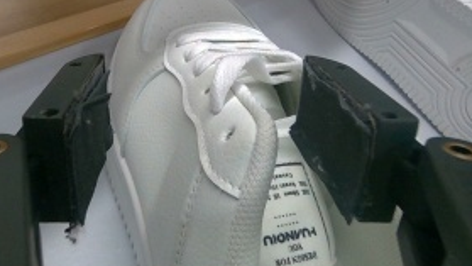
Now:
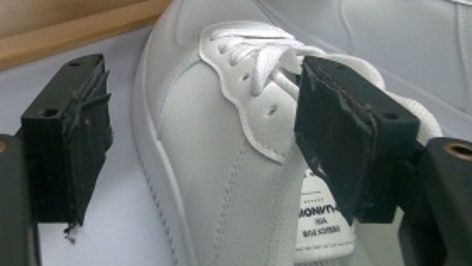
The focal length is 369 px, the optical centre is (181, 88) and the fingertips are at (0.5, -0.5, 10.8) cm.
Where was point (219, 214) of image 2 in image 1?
[175, 250]
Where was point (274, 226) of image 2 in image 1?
out of view
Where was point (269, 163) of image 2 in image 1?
[224, 197]
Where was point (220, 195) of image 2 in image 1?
[177, 229]
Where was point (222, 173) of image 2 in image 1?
[180, 202]
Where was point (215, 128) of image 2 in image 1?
[176, 147]
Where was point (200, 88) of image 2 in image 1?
[163, 102]
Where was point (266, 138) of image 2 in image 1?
[221, 166]
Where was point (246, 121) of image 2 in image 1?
[203, 144]
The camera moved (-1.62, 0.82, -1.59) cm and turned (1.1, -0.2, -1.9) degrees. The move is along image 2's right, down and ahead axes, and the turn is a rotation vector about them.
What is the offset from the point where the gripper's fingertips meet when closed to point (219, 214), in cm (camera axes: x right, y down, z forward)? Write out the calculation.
In image 1: (175, 250)
Lens distortion: small
Without the rotation = (175, 250) rotated by (-1.1, 0.2, 1.9) degrees = (171, 258)
Disparity in x = 171 − 219 = -48 px
Pixels from centre = 171 − 181 = -10 px
Depth = (focal length × move right − pixels from centre × move ahead) ÷ disparity = (369 × (-1.62) − (-10) × (-1.59)) ÷ (-48) = (-597.78 − 15.9) ÷ (-48) = -613.68 ÷ (-48) = 12.8 cm
Right of the camera = (x − centre x) × depth ÷ focal length = (219 − 181) × 12.8 ÷ 369 = 1.3 cm
Down from the camera = (y − centre y) × depth ÷ focal length = (214 − 88) × 12.8 ÷ 369 = 4.4 cm
From the fingertips = (right, down, depth) − fingertips = (1.3, 4.4, 12.8) − (0.5, -0.5, 10.8) = (0.8, 4.9, 2.0) cm
Would the fingertips close on that exact spot? no
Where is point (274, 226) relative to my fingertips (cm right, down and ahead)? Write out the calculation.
In image 1: out of view, so can't triangulate
Depth by eye ≈ 10.7 cm
Right of the camera = (x − centre x) × depth ÷ focal length = (274 − 181) × 10.7 ÷ 369 = 2.7 cm
Down from the camera = (y − centre y) × depth ÷ focal length = (226 − 88) × 10.7 ÷ 369 = 4.0 cm
From the fingertips = (right, down, depth) − fingertips = (2.7, 4.0, 10.7) − (0.5, -0.5, 10.8) = (2.2, 4.5, -0.1) cm
Would the fingertips close on that exact spot? no
